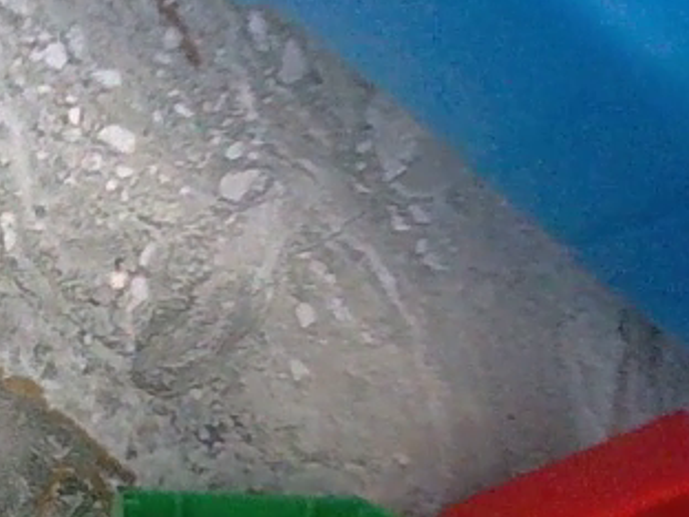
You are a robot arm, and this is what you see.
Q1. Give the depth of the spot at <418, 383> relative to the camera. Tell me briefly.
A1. The estimated depth of the spot at <418, 383> from the camera is 4.4 inches.

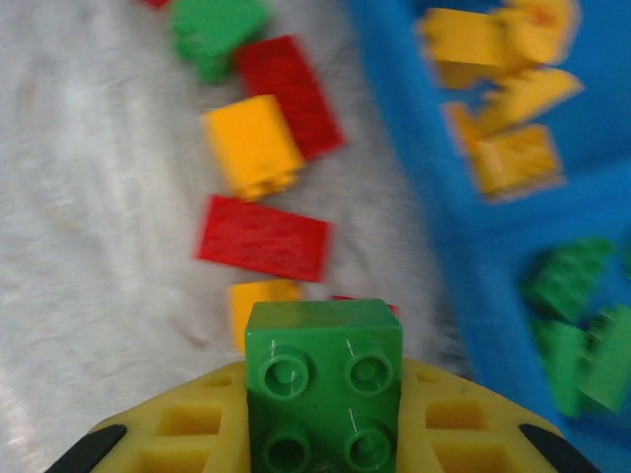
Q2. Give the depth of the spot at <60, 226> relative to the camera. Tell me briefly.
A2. The estimated depth of the spot at <60, 226> from the camera is 7.0 inches.

